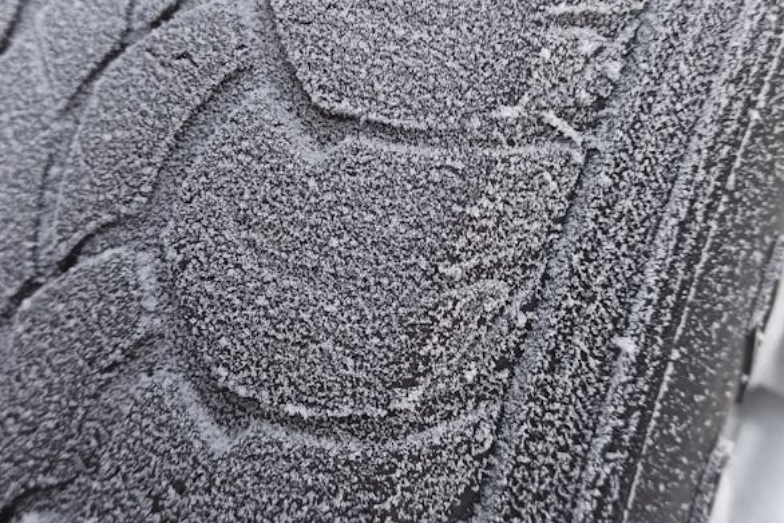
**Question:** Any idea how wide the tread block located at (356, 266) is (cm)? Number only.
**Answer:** 4.8

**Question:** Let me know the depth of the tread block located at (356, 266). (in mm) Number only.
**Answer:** 216

